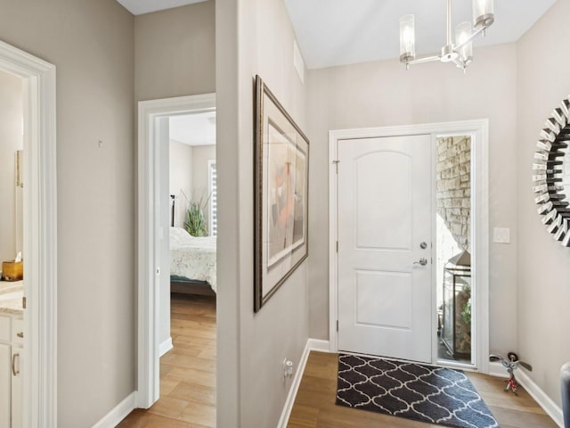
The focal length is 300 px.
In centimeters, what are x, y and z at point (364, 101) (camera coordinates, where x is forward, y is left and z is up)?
(279, -75, 106)

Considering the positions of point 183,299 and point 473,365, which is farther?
point 183,299

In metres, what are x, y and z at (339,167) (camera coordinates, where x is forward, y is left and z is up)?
(2.87, -0.53, 0.45)

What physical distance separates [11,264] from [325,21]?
2.73 metres

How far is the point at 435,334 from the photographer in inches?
104

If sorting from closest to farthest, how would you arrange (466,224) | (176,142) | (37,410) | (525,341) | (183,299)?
1. (37,410)
2. (525,341)
3. (466,224)
4. (183,299)
5. (176,142)

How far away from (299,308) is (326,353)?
727mm

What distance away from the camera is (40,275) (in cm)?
150

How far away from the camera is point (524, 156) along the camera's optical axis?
235 cm

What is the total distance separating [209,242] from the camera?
189 inches

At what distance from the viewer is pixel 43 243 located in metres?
1.50

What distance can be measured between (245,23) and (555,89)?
2121mm

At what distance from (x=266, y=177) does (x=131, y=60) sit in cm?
146

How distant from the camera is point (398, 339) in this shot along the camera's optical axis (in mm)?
2738

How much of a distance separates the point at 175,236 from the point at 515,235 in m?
4.56

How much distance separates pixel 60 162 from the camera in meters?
1.60

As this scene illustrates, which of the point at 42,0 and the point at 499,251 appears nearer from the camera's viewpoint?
the point at 42,0

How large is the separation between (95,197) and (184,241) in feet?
10.2

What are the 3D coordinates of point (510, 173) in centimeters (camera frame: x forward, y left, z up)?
(248, -189, 34)

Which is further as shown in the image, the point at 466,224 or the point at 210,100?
the point at 466,224

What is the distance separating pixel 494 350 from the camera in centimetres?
252

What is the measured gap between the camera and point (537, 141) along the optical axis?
2156 millimetres

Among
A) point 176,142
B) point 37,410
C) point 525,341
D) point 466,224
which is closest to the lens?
point 37,410
